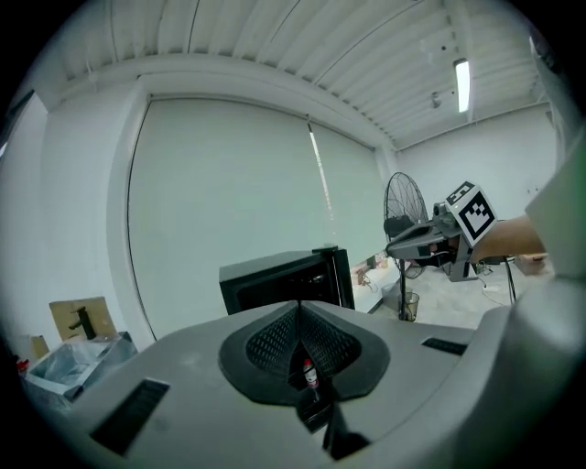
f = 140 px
Q: Depth of point (310, 245) from the viewer?
A: 1.270 m
Q: Depth of point (315, 164) from the viewer?
A: 1.405 m
Q: Depth of point (233, 110) from the viewer?
A: 0.965 m
